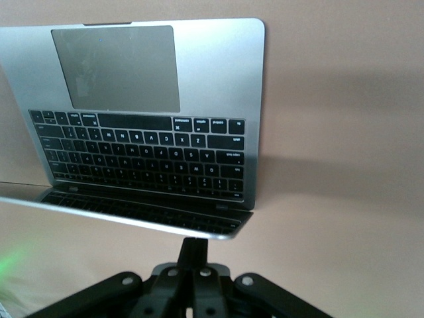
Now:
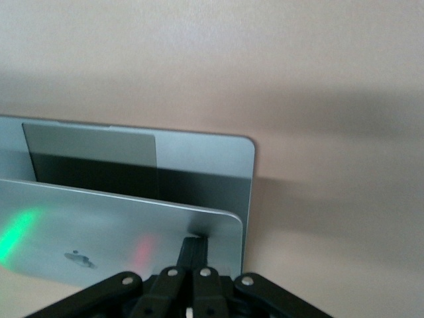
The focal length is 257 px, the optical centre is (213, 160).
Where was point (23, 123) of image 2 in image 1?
[52, 30]
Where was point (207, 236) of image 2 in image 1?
moved
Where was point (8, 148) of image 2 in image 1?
[41, 61]
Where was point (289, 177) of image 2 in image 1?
[298, 57]
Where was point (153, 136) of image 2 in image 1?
[171, 26]
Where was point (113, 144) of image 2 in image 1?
[135, 41]
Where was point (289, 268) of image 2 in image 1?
[301, 154]
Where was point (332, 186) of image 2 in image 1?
[339, 62]
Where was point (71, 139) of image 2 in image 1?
[96, 42]
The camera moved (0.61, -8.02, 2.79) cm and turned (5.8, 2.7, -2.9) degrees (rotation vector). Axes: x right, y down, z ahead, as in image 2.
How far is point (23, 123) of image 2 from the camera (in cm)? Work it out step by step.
In image 1: (52, 30)
Lens distortion: small
Corrected for the turn = (52, 30) rotated by (-5.8, -2.7, 2.9) degrees = (49, 50)
Shift in y = 50 - 123 = -73 px
Pixels from centre = 50 - 160 = -110 px
Depth = (focal length · move down - pixels from centre · move ahead) / shift = (257 · (-8.02) - (-110) · 2.79) / (-73) = (-2061.14 - (-306.9)) / (-73) = -1754.24 / (-73) = 24.0 cm
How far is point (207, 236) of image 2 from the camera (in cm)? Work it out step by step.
In image 1: it moved, so can't triangulate
Estimated depth ≈ 16.1 cm
